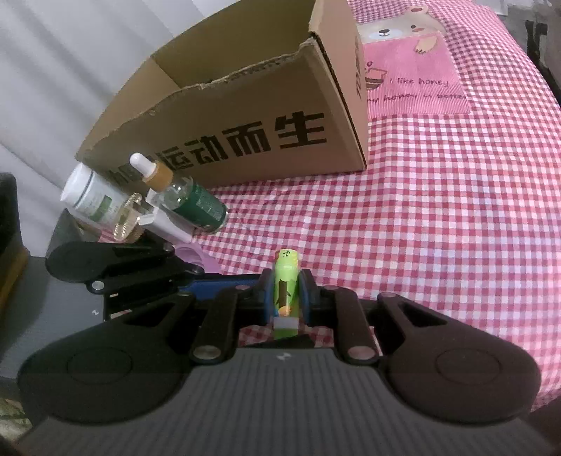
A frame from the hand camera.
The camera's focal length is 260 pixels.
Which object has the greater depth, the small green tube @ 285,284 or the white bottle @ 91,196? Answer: white bottle
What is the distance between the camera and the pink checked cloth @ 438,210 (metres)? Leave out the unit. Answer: 0.149
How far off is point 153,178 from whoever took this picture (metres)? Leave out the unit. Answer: 0.170
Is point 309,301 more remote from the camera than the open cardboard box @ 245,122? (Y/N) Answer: N
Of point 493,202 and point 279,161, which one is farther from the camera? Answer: point 279,161
